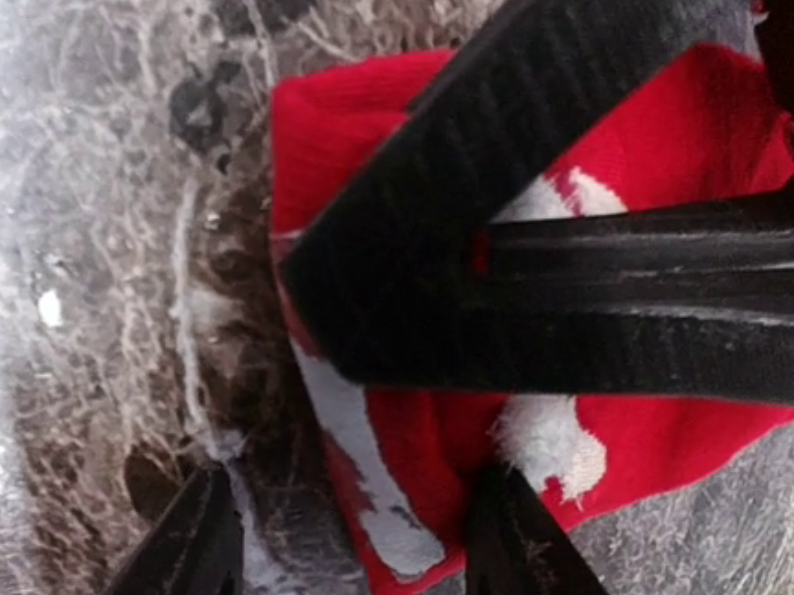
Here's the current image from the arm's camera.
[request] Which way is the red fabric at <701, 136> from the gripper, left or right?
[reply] Right for the red fabric at <701, 136>.
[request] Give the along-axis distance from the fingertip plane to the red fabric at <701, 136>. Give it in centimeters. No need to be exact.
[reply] The red fabric at <701, 136> is 4 cm ahead.
